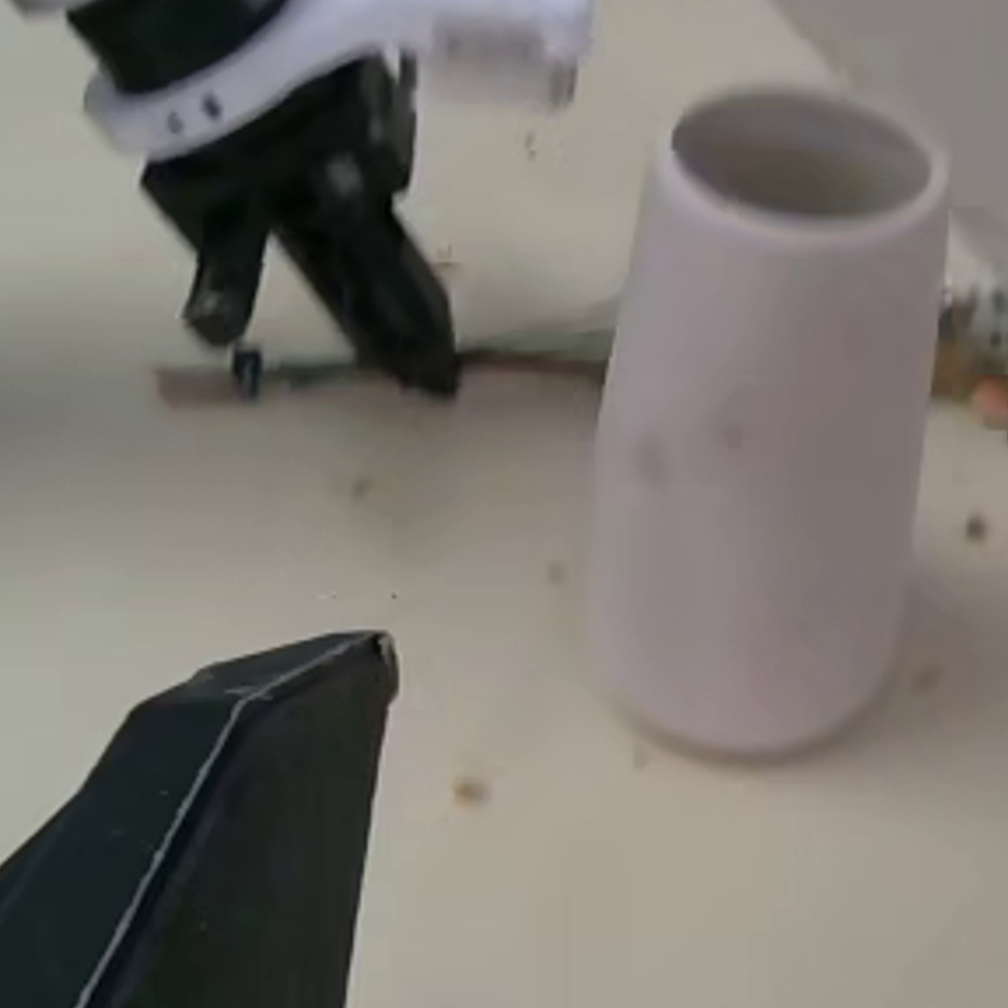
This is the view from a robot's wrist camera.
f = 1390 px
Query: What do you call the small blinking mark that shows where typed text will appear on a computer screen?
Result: The cursor
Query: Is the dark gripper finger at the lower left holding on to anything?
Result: No, nothing appears to be held by the dark finger at the lower left.
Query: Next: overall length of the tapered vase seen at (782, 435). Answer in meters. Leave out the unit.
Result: 0.147
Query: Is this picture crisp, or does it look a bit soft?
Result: It looks rather soft and blurry, with little fine detail.
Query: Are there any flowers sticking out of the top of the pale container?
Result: No, there aren't any.
